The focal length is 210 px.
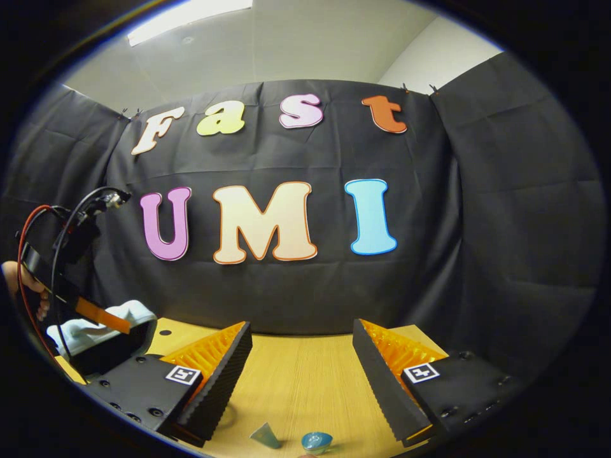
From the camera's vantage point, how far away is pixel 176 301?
26.32 inches

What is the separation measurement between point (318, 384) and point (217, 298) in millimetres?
495

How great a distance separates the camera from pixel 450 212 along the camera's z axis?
760mm

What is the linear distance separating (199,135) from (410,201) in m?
0.961

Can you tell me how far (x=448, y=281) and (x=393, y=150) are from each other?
0.716 meters

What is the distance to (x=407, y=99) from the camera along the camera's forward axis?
0.825 metres

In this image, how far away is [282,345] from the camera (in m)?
0.608

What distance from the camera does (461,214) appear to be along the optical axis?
765 millimetres

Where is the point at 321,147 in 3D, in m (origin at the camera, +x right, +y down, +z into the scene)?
(0.066, -0.370, 0.761)

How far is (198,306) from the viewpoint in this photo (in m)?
0.672

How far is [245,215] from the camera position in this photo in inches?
27.38

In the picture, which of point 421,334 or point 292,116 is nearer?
point 421,334

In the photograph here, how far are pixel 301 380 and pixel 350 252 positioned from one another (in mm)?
503

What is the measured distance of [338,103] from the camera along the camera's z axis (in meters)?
0.796

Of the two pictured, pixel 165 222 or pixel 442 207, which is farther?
pixel 442 207

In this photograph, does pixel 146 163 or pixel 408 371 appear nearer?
pixel 408 371

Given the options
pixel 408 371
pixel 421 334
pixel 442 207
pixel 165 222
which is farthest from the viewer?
pixel 442 207

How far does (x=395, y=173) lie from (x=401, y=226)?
24.9 centimetres

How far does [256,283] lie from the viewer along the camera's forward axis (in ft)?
2.233

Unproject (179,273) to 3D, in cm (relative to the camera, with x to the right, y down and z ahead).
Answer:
(-48.9, 19.1, 66.6)

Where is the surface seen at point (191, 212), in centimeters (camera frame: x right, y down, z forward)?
(-43.1, -7.2, 68.6)

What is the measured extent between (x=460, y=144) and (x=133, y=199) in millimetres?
1606

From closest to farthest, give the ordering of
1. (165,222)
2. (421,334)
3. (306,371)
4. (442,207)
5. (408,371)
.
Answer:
(408,371) < (306,371) < (421,334) < (165,222) < (442,207)
